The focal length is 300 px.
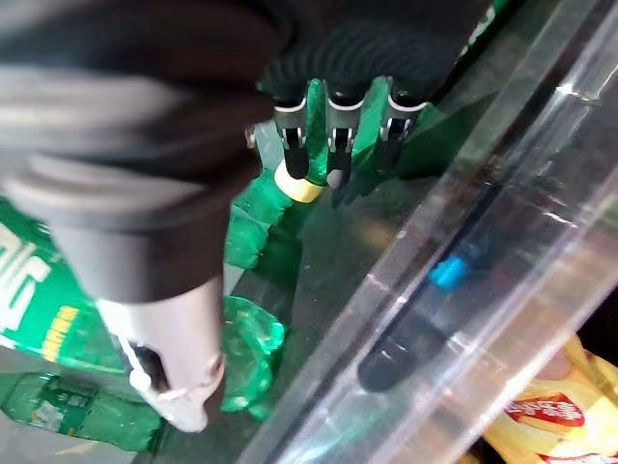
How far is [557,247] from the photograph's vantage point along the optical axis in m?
0.07

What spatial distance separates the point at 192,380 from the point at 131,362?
1.5 cm

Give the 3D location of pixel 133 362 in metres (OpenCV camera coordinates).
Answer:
(-0.038, 0.027, 0.072)

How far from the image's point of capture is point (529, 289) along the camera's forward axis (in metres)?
0.07

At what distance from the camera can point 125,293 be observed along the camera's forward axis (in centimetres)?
6.1

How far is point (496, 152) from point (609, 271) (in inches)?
1.58

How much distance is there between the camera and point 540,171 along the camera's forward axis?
78 millimetres

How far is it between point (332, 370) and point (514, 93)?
0.10 metres

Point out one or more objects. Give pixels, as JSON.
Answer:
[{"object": "clear strip", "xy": [453, 251]}]

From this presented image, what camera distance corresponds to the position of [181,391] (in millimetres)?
79

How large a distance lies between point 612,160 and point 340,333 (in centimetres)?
8.1

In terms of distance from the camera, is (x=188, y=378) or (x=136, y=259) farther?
(x=188, y=378)

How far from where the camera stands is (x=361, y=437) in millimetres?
88

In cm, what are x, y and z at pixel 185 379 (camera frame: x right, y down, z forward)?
(-2.7, 3.4, 7.7)

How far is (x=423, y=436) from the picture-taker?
0.08m

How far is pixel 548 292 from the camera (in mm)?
67

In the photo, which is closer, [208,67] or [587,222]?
[208,67]
